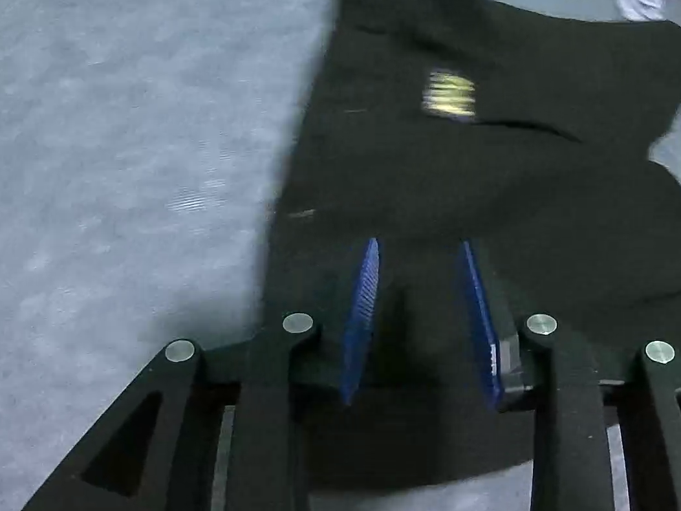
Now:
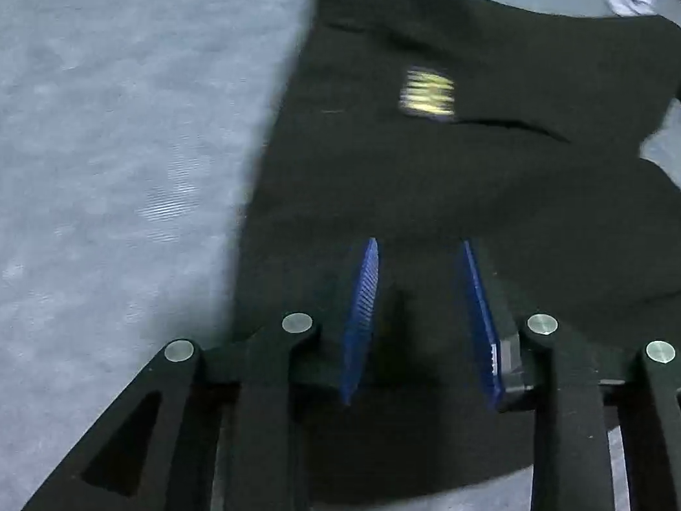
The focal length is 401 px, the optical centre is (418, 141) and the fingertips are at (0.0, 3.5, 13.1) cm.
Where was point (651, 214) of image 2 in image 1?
[660, 216]
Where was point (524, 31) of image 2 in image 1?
[537, 34]
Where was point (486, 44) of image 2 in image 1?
[501, 47]
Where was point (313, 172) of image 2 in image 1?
[340, 170]
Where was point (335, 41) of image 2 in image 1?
[358, 42]
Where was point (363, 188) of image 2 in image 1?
[387, 186]
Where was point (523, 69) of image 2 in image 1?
[538, 72]
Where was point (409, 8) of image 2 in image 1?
[430, 10]
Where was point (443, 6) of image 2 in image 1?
[461, 8]
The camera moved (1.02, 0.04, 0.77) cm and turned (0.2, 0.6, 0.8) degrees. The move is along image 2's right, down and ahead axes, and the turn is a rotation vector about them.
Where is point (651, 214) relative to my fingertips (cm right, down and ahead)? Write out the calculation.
Match in image 1: (660, 216)
Lens distortion: too large to triangulate
Depth ≈ 30.0 cm
Right of the camera ≈ 20.2 cm
Down from the camera ≈ 6.3 cm
From the fingertips = (right, down, depth) − fingertips = (20.2, 6.3, 30.0) − (0.0, 3.5, 13.1) = (20.2, 2.8, 16.9) cm
Between the fingers? no
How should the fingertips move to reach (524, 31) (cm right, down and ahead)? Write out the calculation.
Match in image 1: (537, 34)
Lens distortion: small
With the camera's turn undone = (537, 34) rotated by (-0.2, -0.6, -0.8) degrees = (531, 34)
Parallax in x = 531 − 524 = 7 px, too small to triangulate
Depth ≈ 34.1 cm
Right of the camera ≈ 9.5 cm
Down from the camera ≈ -9.9 cm
From the fingertips = (right, down, depth) − fingertips = (9.5, -9.9, 34.1) − (0.0, 3.5, 13.1) = (9.5, -13.4, 21.0) cm
Between the fingers? no
